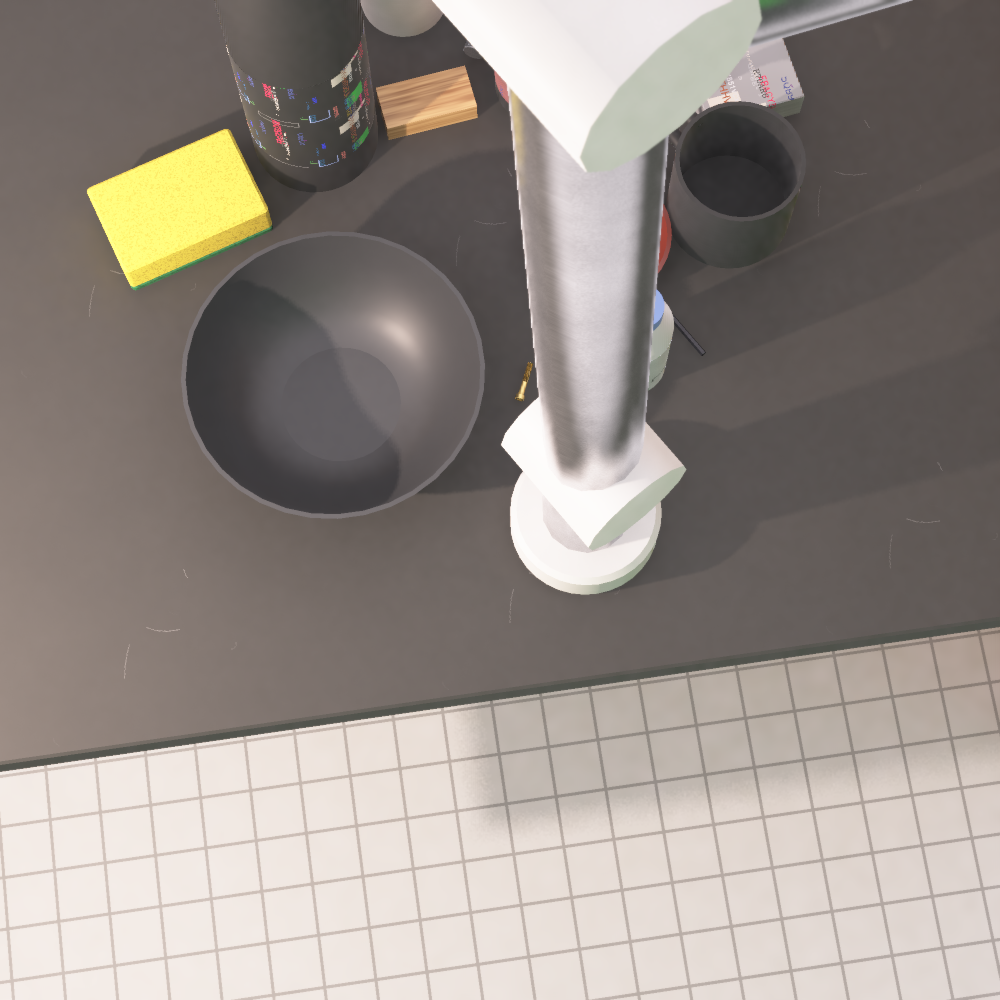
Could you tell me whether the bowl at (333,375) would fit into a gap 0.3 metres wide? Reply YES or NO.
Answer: YES
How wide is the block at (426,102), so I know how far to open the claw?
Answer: 0.04 metres
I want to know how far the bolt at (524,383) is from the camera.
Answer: 1.37 metres
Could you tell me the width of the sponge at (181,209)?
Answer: 0.11 metres
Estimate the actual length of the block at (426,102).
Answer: 0.07 metres
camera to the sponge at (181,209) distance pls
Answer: 1.37 metres
